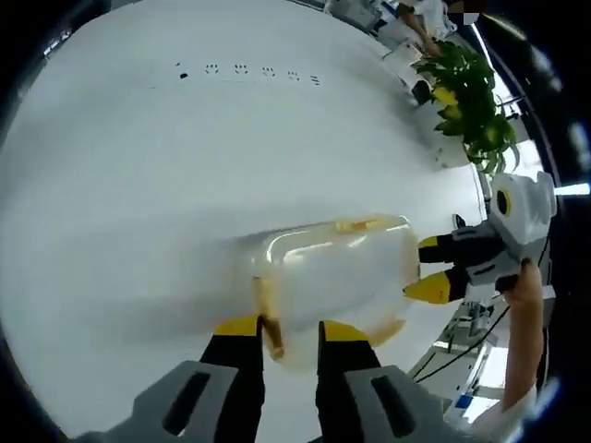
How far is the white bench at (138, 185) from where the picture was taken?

14.3 centimeters, roughly.

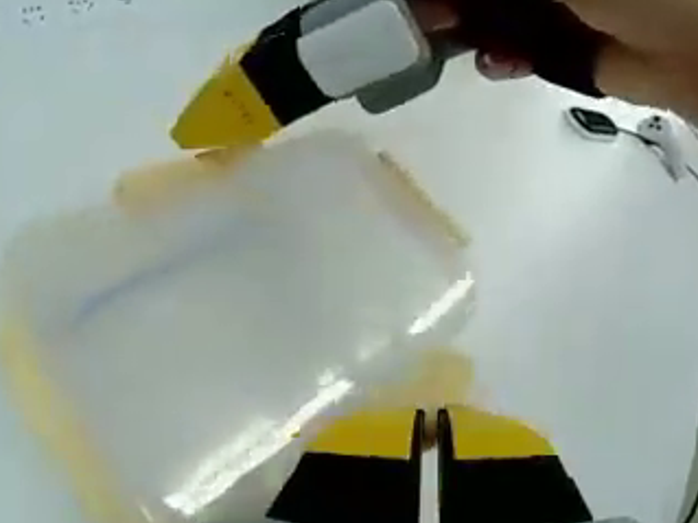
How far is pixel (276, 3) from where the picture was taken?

40.5 centimeters, roughly.

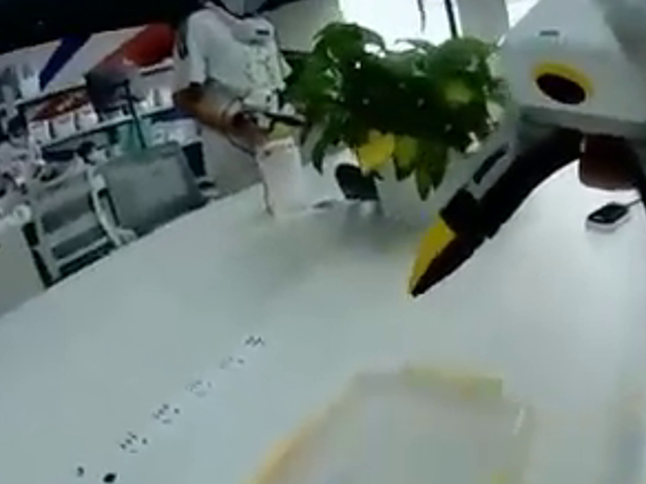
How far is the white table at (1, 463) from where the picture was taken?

34.0 centimeters, roughly.

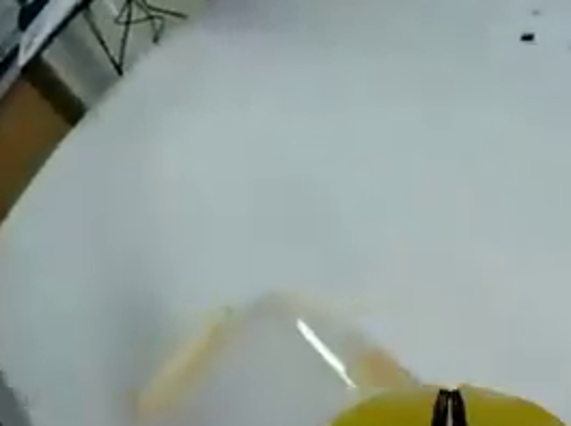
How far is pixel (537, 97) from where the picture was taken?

24.2 centimeters, roughly.

